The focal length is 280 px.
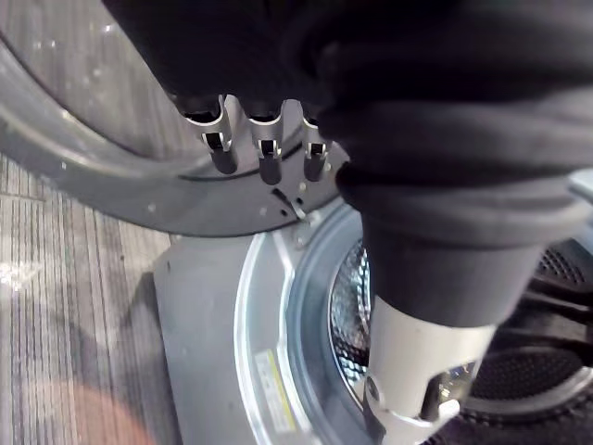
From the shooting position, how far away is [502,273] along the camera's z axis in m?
0.07

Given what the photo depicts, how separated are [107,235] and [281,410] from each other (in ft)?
1.44

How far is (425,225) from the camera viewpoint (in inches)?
2.55

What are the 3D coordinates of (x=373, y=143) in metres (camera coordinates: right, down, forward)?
(0.015, -0.019, 0.061)

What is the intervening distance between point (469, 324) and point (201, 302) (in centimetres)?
41.9

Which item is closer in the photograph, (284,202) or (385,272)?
(385,272)

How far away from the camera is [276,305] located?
35.5cm

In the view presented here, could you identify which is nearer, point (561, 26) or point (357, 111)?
point (561, 26)

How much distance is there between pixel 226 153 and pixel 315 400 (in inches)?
11.44

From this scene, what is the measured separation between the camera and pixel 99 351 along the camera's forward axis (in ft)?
1.41

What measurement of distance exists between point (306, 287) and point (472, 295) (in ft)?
0.91

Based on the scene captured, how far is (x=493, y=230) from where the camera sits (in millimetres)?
60

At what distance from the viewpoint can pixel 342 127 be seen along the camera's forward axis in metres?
0.07

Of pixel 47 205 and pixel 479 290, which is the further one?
pixel 47 205

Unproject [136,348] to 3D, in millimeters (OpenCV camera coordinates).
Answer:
(-281, 196, 470)

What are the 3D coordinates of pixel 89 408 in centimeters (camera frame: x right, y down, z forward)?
(-30.1, 24.8, 39.0)

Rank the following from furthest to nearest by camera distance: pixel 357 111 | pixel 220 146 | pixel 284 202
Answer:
pixel 284 202, pixel 220 146, pixel 357 111

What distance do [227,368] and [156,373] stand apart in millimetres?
172

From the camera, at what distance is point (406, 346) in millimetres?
96

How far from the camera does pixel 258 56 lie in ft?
0.23

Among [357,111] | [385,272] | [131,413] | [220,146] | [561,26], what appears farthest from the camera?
[131,413]

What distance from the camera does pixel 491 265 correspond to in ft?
0.22
